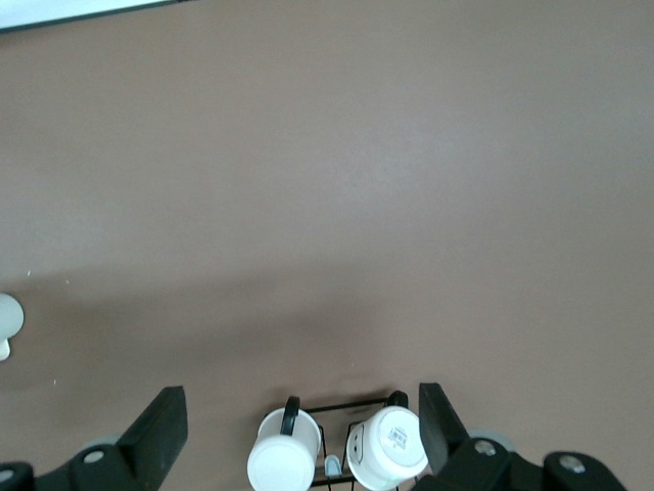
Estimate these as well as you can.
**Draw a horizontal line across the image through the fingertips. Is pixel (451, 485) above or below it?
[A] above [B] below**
B

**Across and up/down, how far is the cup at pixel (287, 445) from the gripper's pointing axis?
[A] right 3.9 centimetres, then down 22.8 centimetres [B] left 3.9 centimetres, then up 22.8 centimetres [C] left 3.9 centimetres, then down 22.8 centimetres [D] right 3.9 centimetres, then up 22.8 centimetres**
C

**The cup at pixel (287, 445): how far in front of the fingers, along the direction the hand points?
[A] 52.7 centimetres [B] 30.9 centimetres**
B

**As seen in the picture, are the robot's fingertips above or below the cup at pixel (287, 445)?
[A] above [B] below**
A

